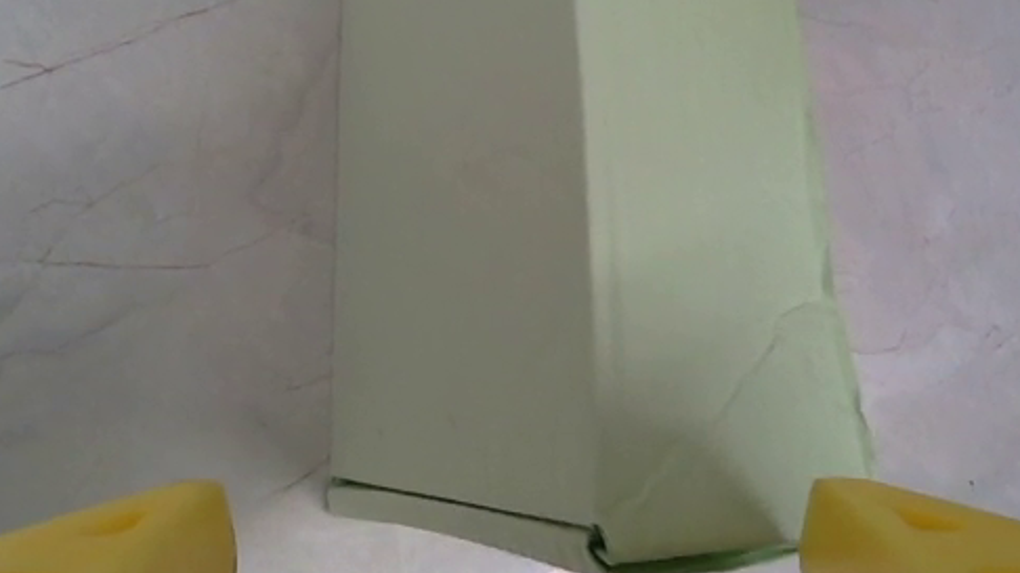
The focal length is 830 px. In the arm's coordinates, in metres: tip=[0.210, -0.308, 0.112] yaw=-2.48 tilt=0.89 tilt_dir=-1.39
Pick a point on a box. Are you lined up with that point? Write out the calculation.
Box: pixel (595, 368)
Spot straight below the gripper: (289, 500)
Offset right in the picture ≈ 0.007 m
Offset up in the picture ≈ 0.017 m
Picture right, in the arm's axes = (cos(yaw), sin(yaw)) = (cos(-2.48), sin(-2.48)) = (-0.789, -0.614)
Picture up, in the arm's axes = (-sin(yaw), cos(yaw)) = (0.614, -0.789)
Move = offset right × picture right + offset up × picture up = 0.007 × (-0.789, -0.614) + 0.017 × (0.614, -0.789) = (0.005, -0.018) m
New position = tip + move = (0.210, -0.308) + (0.005, -0.018) = (0.215, -0.326) m
Distance to move = √(0.005² + (-0.018)²) = 0.019 m
Lined up (within 0.02 m)? 0.019 < 0.02, so yes
